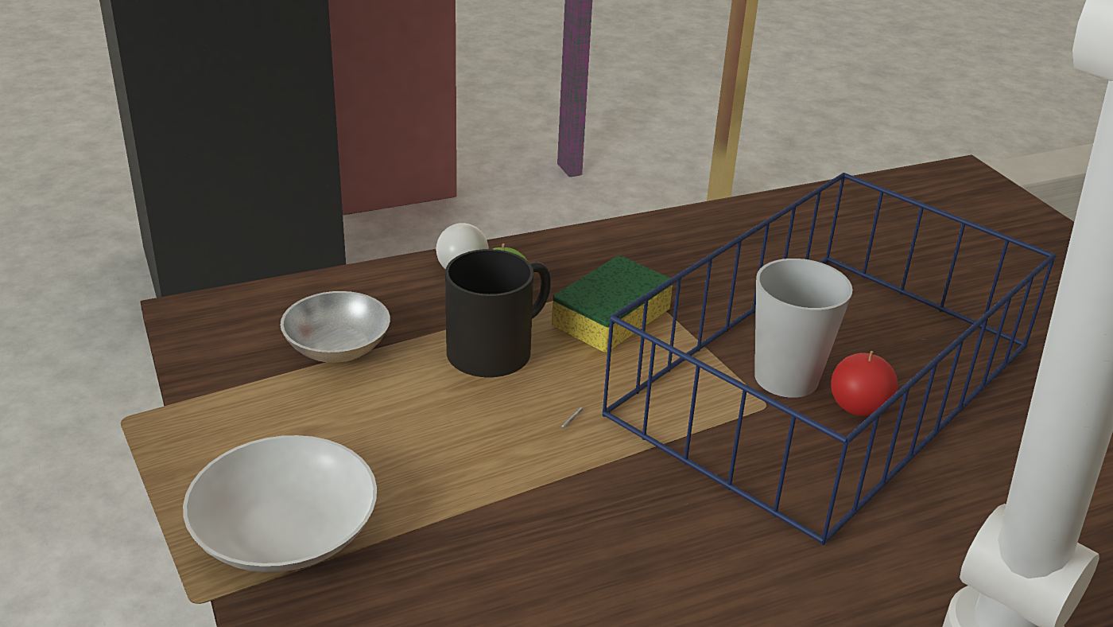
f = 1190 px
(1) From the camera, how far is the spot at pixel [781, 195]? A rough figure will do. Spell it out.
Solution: fifty-nine inches
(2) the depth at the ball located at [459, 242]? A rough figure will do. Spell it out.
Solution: fifty inches
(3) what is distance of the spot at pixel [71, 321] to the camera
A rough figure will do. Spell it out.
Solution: one hundred six inches
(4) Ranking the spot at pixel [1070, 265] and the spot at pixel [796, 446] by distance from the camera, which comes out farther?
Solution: the spot at pixel [796, 446]
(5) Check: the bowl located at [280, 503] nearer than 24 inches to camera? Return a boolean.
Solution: false
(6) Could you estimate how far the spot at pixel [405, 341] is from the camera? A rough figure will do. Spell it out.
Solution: forty-seven inches
